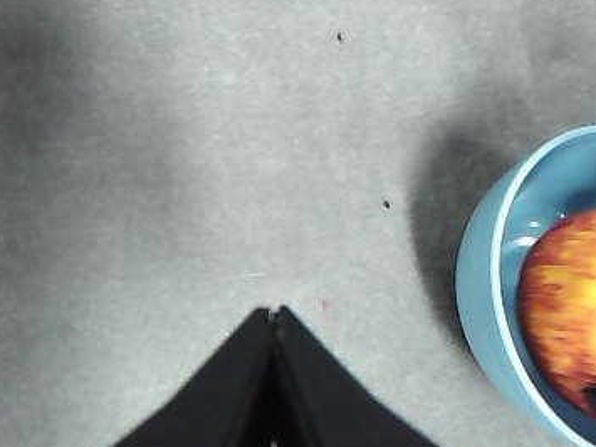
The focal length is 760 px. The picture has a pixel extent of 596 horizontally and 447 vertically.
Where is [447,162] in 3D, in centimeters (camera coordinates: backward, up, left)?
(-32.6, 2.6, -6.4)

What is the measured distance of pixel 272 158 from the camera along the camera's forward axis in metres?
0.295

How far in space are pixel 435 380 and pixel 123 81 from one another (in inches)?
6.57

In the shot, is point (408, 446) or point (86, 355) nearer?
point (408, 446)

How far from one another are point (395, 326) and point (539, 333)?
0.058 m

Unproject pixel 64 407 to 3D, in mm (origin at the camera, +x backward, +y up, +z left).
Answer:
(-252, -60, 76)

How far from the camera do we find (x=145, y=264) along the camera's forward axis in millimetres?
270

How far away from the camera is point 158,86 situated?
11.11 inches

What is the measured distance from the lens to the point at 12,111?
0.854 feet

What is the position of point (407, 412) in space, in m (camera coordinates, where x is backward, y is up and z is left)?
(-0.299, -0.072, -0.042)

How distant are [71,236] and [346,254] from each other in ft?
0.345

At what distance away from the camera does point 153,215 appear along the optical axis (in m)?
0.274

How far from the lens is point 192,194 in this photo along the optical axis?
28.1 centimetres

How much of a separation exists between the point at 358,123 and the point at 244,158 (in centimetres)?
5.3

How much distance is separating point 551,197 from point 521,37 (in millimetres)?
82

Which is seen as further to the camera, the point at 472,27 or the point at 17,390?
the point at 472,27

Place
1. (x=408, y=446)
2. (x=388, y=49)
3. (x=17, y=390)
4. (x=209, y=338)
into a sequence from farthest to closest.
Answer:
(x=388, y=49) → (x=209, y=338) → (x=17, y=390) → (x=408, y=446)

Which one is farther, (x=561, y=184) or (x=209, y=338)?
(x=561, y=184)

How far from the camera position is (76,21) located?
27.4 centimetres

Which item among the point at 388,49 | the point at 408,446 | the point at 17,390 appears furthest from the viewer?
the point at 388,49

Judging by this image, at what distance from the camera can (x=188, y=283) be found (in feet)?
0.901

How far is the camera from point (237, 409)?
0.095m

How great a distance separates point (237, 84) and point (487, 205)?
105 mm
